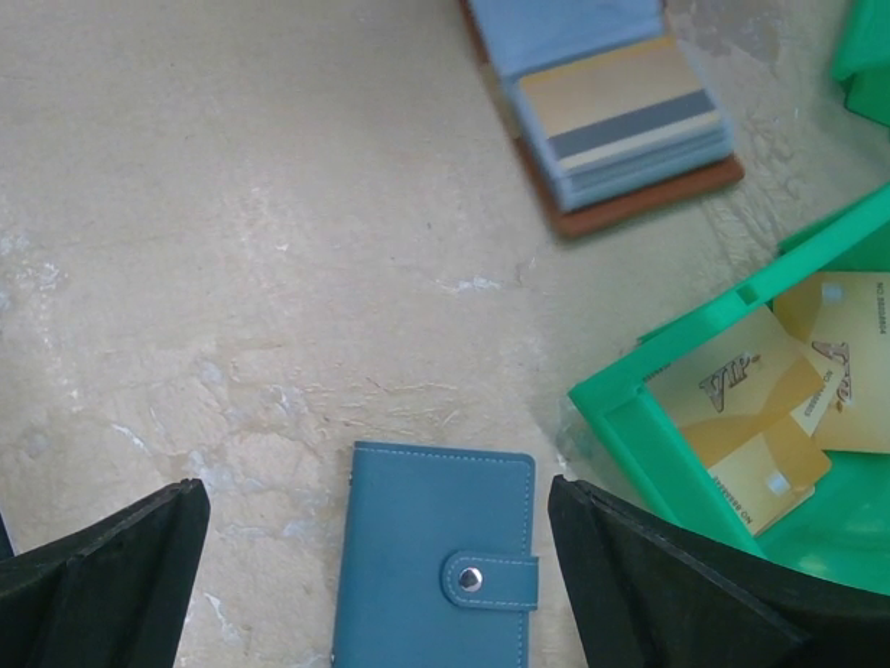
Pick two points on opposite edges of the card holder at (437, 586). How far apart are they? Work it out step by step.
Physical size ≈ 8.0 cm
Edges: (340, 567), (536, 582)
Apparent size = sqrt((536 - 340)^2 + (582 - 567)^2) = 197 px
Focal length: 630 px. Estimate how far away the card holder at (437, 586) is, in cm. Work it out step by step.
Distance from the camera = focal length * physical size / apparent size = 630 * 8.0 / 197 = 25.6 cm
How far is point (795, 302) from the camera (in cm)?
29.8
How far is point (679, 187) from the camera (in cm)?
30.5
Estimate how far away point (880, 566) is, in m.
0.22
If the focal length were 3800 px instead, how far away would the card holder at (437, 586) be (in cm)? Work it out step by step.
Distance from the camera = focal length * physical size / apparent size = 3800 * 8.0 / 197 = 154.3 cm
